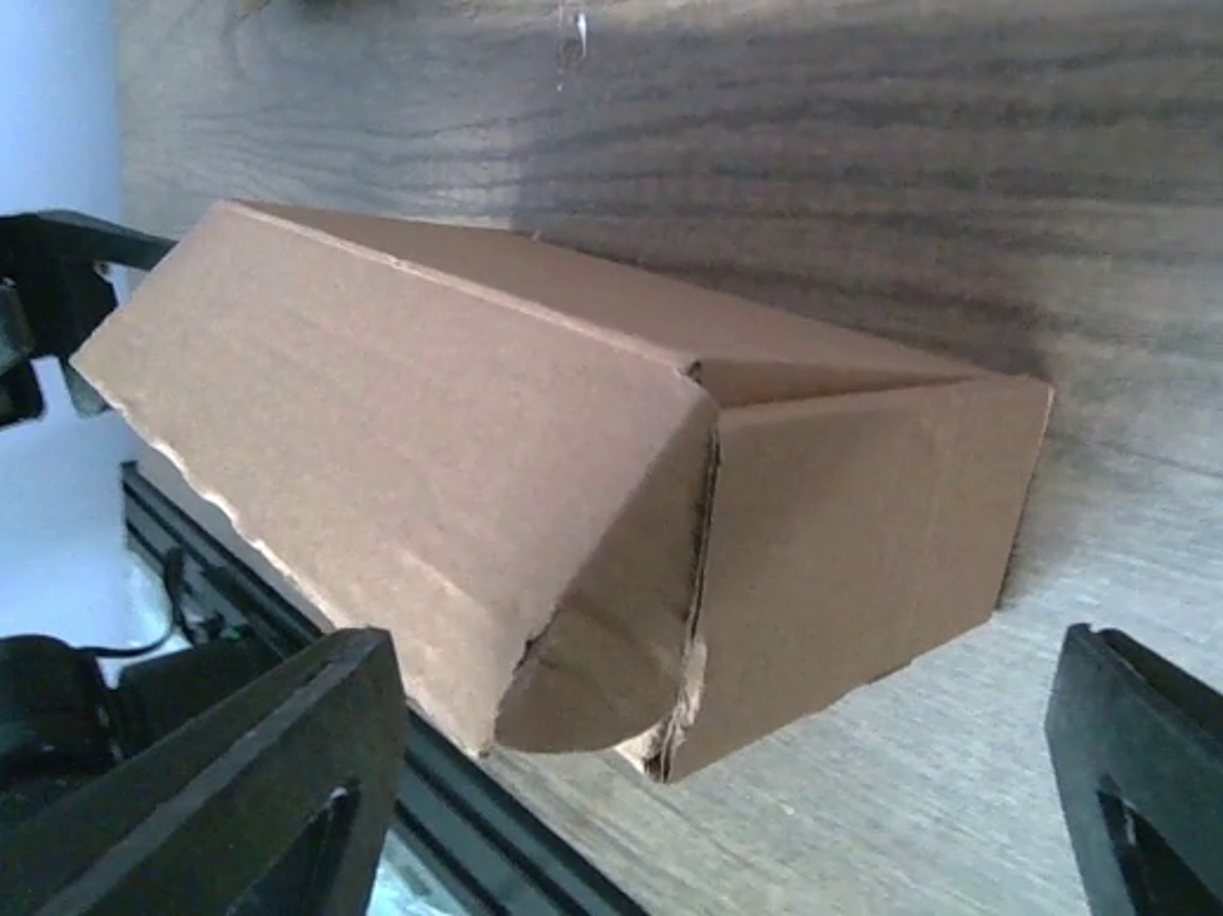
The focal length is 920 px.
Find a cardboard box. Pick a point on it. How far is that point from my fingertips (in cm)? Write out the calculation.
Where the fingertips would meet: pixel (728, 681), depth ≈ 9.5 cm
Cardboard box: pixel (648, 513), depth ≈ 10.8 cm
Forward = object depth − fingertip depth = 10.8 − 9.5 = 1.3 cm
Right of the fingertips ≈ -0.9 cm
Down from the fingertips ≈ -1.5 cm
Distance = √(forward² + right² + down²) = √(1.3² + (-0.9)² + (-1.5)²) = 2.2 cm
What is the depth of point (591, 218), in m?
0.27
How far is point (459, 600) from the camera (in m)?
0.11
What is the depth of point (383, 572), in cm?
12.0
